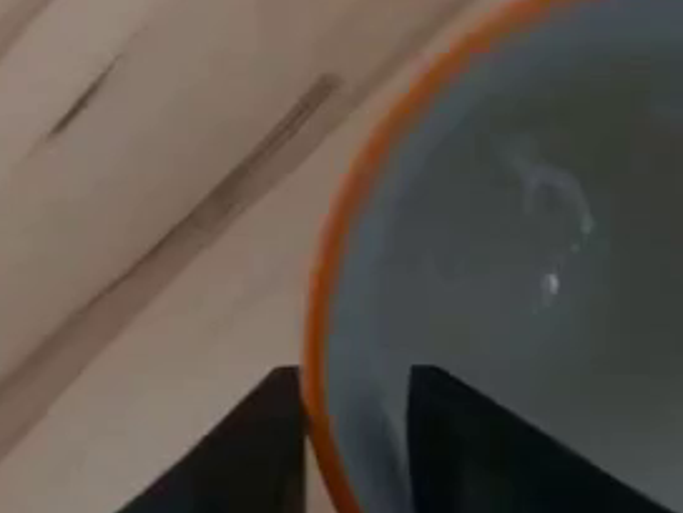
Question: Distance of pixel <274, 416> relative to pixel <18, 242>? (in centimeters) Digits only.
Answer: 13.5

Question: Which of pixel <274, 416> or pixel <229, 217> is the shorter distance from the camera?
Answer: pixel <274, 416>

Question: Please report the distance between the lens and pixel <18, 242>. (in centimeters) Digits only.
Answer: 19.9

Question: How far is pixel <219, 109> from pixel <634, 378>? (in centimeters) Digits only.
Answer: 10.8

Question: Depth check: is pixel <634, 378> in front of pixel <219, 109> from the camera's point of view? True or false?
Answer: True.

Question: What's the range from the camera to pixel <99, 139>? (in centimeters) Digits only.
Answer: 19.5

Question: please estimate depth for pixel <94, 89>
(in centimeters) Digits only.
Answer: 19.3

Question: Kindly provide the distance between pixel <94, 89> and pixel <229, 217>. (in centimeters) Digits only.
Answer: 4.5

